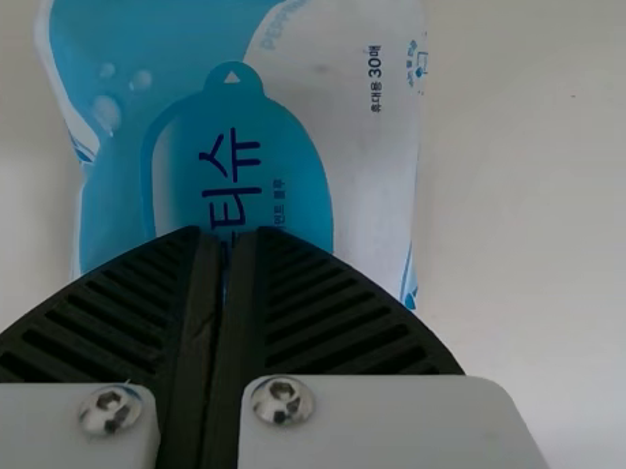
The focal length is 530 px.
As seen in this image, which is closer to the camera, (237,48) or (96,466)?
(96,466)

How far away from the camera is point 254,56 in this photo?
0.383 ft

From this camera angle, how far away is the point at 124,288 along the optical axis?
0.322 ft

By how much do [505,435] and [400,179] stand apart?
7.4cm

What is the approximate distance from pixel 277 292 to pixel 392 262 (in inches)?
1.78

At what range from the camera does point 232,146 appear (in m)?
0.121

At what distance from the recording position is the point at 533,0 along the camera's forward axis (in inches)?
6.02

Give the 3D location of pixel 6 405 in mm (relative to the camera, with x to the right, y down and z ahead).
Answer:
(-39, 22, 65)

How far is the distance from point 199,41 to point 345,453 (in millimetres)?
90

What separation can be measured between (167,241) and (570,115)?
12.6 cm

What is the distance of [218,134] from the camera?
120 mm

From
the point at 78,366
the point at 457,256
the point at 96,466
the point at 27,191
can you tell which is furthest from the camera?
the point at 457,256

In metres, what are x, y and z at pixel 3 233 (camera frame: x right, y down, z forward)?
(-0.095, 0.000, 0.156)

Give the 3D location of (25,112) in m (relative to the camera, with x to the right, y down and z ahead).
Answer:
(-0.084, -0.035, 0.145)

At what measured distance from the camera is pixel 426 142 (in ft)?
0.532

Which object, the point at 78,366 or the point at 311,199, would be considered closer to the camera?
the point at 78,366

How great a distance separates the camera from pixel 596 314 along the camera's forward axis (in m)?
0.187

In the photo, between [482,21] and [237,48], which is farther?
[482,21]

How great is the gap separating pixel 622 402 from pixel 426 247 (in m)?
0.094

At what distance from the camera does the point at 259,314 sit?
0.095 meters

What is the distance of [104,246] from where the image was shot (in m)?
0.127

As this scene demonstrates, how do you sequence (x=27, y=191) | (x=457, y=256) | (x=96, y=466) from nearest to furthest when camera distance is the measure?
(x=96, y=466)
(x=27, y=191)
(x=457, y=256)

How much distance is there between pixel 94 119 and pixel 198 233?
36 millimetres
